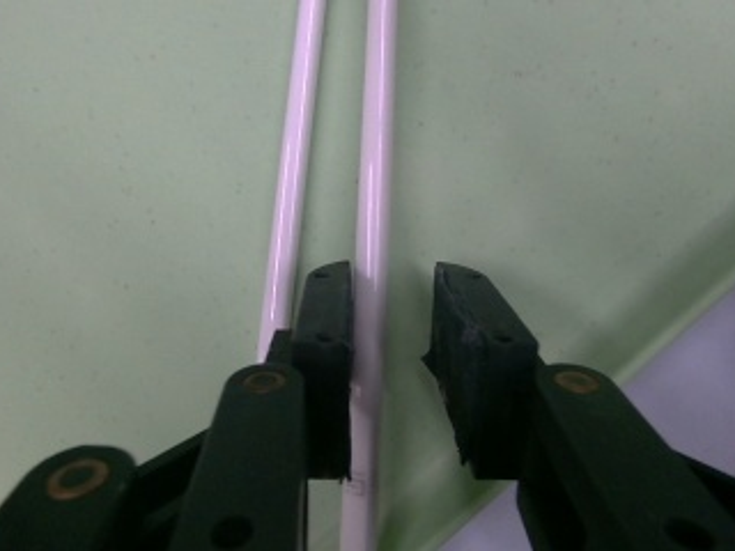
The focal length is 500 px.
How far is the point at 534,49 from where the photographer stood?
10.6 centimetres

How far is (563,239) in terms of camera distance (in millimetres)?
108

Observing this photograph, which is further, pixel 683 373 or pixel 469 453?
pixel 683 373

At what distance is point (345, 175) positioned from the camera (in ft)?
0.365

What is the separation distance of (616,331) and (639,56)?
57mm

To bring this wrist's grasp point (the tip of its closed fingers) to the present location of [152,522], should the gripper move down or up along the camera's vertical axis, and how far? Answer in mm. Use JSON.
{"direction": "down", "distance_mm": 23}

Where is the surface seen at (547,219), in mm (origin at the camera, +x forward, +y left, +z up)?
(108, -39, 12)

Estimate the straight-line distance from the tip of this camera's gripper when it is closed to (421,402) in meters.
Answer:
0.024

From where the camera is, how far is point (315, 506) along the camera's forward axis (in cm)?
10.2

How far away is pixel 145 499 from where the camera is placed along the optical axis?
0.059 metres

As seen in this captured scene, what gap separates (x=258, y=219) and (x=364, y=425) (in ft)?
0.169

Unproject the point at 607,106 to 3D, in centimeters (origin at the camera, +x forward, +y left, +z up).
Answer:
(10.6, -5.0, 3.5)

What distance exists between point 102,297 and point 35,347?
0.023 m

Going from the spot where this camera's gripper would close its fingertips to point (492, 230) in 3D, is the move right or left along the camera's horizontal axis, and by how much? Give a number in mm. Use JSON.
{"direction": "right", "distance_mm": 22}

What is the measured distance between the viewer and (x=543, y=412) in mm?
65

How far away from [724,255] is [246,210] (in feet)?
0.327

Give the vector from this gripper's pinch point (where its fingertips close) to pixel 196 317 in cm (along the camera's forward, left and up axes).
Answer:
(0.4, 4.5, -0.4)

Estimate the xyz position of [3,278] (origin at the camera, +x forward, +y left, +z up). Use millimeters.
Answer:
(120, 90, -1)

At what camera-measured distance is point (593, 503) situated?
0.169ft

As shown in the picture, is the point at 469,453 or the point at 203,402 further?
the point at 203,402

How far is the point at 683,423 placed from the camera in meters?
0.112

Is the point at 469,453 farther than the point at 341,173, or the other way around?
the point at 341,173

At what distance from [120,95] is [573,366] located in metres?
0.111

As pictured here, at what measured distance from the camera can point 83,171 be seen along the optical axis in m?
0.116
